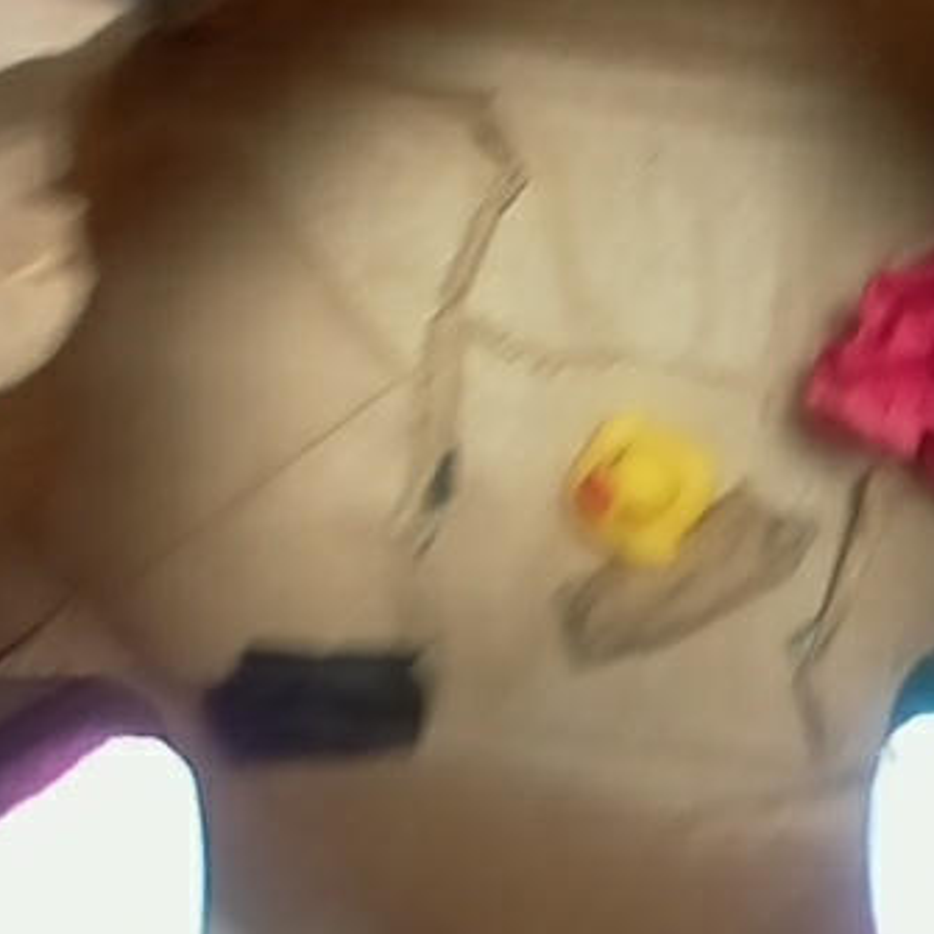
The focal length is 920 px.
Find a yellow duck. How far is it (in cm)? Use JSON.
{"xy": [642, 480], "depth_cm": 20.5}
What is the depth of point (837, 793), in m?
0.224
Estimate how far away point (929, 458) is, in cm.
20.0
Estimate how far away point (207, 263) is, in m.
0.227
